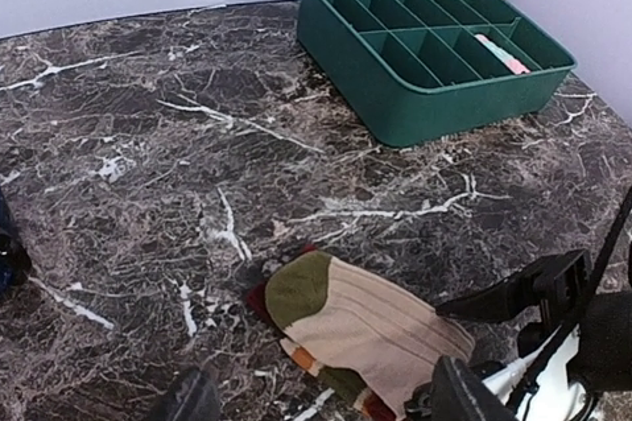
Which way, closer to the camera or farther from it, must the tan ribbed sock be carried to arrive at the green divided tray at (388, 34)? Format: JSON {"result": "farther"}
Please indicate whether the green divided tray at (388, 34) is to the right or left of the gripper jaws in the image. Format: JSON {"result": "right"}
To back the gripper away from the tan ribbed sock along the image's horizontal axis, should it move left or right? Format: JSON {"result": "left"}
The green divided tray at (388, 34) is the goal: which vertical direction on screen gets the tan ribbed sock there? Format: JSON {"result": "up"}
